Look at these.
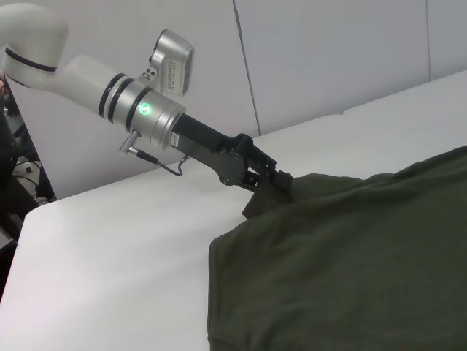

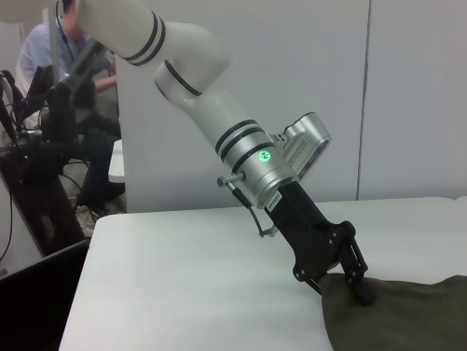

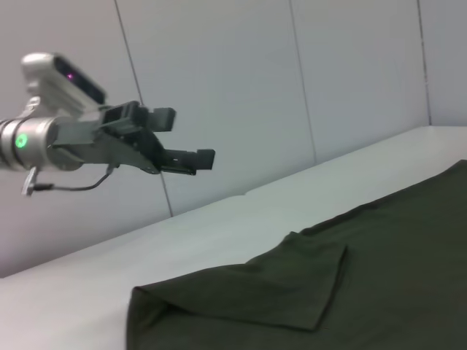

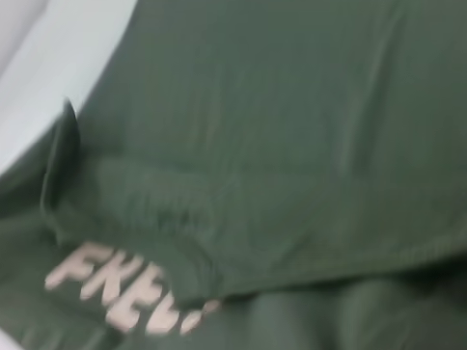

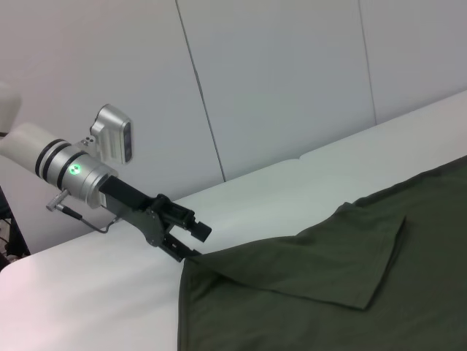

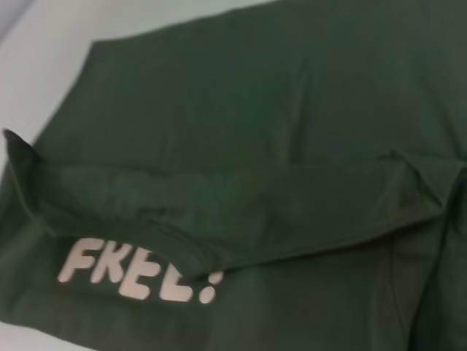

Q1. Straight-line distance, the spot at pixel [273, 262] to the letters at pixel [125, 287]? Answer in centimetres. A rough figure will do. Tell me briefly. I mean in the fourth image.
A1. ~13 centimeters

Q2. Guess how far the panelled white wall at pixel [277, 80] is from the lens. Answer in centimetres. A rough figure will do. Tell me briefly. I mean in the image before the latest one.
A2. The panelled white wall at pixel [277, 80] sits about 92 centimeters away.

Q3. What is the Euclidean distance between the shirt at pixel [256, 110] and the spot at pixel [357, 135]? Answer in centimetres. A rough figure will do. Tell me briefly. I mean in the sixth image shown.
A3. Around 11 centimeters, point to point.

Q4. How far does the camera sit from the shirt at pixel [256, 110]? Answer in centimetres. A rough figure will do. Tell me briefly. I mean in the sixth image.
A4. Roughly 44 centimeters from the viewpoint.

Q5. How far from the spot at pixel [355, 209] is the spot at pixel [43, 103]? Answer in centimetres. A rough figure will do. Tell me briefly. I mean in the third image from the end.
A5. Looks like 55 centimeters.

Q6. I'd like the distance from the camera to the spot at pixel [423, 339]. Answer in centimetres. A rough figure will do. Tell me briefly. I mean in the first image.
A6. About 33 centimeters.

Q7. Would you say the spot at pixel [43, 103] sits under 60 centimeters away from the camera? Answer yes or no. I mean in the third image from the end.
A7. No

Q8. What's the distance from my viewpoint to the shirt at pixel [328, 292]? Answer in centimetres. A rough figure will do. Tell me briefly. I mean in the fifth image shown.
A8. Maybe 47 centimeters.

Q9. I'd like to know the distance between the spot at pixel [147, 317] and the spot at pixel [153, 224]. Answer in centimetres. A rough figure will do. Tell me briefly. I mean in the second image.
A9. That's roughly 28 centimeters.

